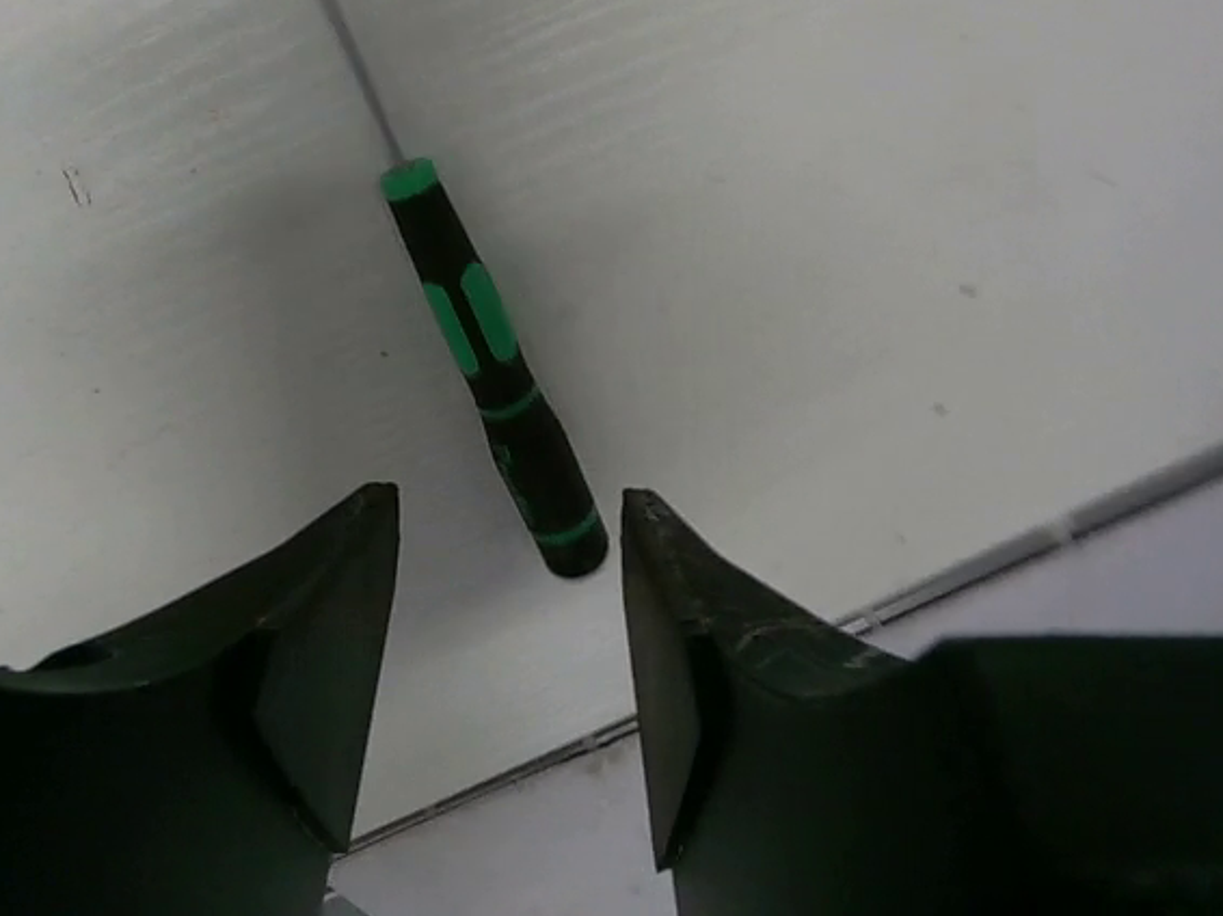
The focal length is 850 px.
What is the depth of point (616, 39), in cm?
14.7
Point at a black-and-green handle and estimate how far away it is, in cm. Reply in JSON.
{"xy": [532, 446], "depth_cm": 17.5}
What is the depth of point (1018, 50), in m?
0.167
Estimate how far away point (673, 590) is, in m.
0.096
